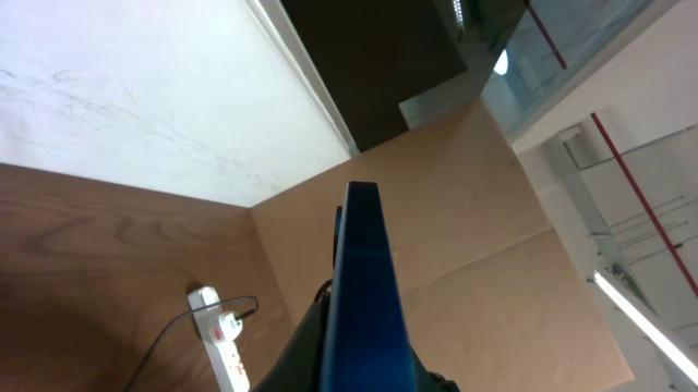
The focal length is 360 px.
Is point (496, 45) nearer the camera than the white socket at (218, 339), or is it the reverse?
The white socket at (218, 339).
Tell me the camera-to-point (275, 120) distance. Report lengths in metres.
0.615 meters.
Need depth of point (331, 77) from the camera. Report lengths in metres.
0.726 meters.
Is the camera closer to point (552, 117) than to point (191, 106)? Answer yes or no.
No.
